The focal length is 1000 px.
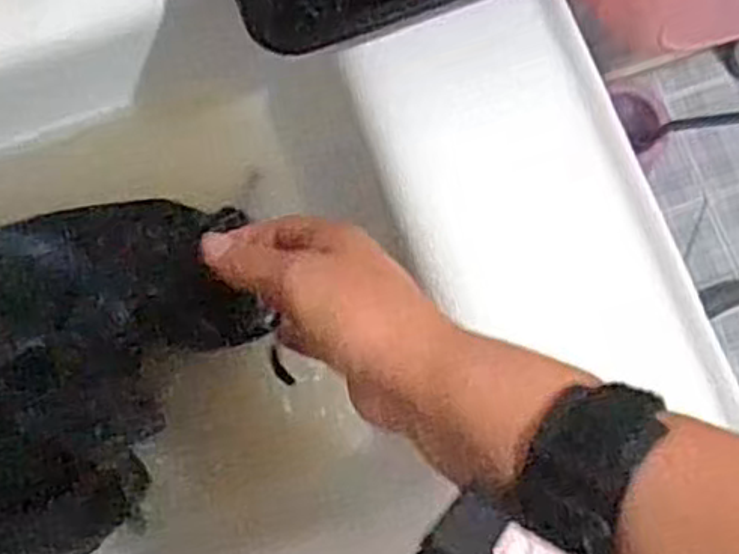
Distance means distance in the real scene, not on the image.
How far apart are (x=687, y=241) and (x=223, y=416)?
0.92 m

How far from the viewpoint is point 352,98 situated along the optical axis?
0.56 metres

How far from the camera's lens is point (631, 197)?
53.3 centimetres

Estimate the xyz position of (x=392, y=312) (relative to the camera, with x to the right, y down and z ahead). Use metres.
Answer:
(0.008, 0.014, 0.388)

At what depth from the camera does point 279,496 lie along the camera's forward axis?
60.9 centimetres

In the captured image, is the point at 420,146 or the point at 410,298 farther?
the point at 420,146

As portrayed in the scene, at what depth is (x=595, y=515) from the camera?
340 mm

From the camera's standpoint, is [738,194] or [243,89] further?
[738,194]

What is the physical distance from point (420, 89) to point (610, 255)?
0.453 feet

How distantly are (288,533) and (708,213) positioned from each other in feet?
3.07

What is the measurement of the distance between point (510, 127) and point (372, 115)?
77 mm

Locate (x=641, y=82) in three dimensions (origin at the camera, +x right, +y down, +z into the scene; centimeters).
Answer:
(33.1, -23.8, 123.4)

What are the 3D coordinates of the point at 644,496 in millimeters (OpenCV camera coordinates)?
(90, 72, 334)

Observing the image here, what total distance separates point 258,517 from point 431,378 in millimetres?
275

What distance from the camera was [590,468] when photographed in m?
0.34

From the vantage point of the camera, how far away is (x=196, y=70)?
635 mm

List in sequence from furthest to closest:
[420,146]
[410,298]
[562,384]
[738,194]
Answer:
[738,194], [420,146], [410,298], [562,384]

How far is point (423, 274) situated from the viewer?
55.1cm

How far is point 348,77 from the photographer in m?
0.56

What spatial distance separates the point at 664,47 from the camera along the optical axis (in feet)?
2.93

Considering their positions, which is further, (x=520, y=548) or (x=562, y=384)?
(x=562, y=384)

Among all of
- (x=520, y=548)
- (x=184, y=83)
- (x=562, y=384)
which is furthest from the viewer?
(x=184, y=83)

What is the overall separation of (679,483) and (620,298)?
0.709ft
